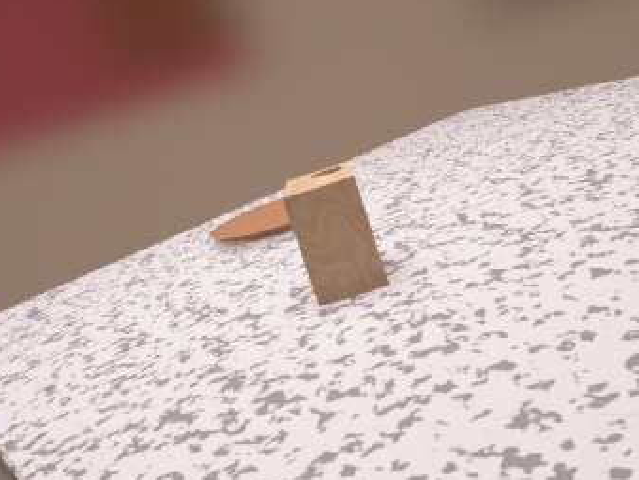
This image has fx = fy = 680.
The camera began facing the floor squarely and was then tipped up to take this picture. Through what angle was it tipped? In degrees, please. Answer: 77 deg
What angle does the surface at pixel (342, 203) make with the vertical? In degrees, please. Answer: 0 deg
